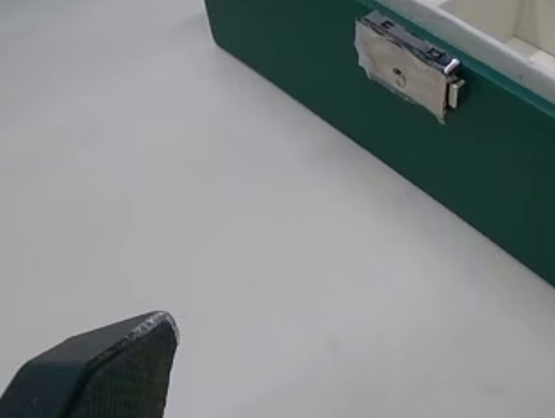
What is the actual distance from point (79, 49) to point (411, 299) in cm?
17.9

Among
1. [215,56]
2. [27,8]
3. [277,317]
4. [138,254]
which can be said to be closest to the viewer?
[277,317]

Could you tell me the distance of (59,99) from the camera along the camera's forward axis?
0.28 m

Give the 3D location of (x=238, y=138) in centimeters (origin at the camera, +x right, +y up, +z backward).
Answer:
(-1.3, 2.4, -25.2)

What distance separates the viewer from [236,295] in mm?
205

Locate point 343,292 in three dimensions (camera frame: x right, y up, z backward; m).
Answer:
(0.019, -0.024, -0.201)

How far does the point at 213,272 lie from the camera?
212mm

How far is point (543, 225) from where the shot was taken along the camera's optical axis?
184 millimetres

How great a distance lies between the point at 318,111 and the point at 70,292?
0.10m

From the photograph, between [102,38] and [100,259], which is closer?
[100,259]

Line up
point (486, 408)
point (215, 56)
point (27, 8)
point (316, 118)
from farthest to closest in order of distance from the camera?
point (27, 8) > point (215, 56) > point (316, 118) > point (486, 408)

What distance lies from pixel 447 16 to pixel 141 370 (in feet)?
0.43

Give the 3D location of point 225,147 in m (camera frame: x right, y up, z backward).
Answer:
(-0.017, 0.021, -0.249)

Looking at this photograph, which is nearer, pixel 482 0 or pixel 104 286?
pixel 104 286

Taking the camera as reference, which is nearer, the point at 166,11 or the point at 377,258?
the point at 377,258

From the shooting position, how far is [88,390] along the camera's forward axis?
73 millimetres

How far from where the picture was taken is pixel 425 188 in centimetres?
22.2

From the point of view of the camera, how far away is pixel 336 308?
198mm

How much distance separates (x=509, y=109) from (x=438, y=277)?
54mm

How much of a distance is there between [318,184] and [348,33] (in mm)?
49

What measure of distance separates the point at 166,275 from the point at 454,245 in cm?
8.7

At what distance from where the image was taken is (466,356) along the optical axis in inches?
7.16

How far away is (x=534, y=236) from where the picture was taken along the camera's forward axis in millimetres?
189
